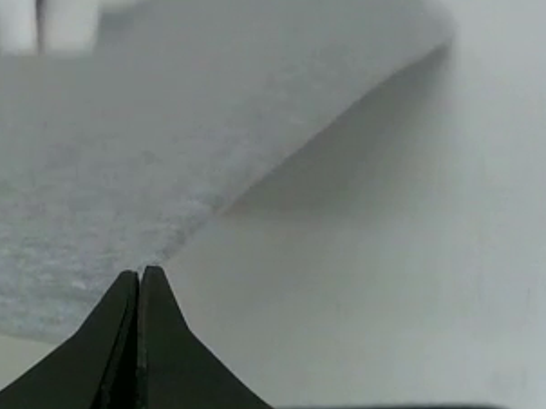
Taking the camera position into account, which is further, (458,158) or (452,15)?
(452,15)

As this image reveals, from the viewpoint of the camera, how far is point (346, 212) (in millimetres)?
489

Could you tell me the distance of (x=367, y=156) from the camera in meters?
0.501

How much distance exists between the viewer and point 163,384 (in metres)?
0.086

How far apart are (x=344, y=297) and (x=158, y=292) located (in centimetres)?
34.6

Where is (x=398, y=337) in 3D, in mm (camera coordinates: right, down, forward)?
(74, 80, 443)

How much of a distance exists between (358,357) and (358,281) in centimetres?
4.9

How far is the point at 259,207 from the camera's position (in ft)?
1.690

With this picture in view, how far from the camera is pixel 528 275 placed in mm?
433

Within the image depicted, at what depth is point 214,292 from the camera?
0.499 meters

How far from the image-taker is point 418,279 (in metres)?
0.454

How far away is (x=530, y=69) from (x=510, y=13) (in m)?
0.048

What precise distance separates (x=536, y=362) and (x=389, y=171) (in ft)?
0.489

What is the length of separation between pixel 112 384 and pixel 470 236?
15.49 inches

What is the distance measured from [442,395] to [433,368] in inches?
0.63

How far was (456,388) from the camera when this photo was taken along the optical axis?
42.1 cm

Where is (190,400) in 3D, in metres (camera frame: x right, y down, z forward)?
(-0.010, 0.023, 0.082)

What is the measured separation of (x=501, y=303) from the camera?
432mm

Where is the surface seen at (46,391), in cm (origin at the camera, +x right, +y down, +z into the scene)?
(-2.7, 2.3, 8.3)
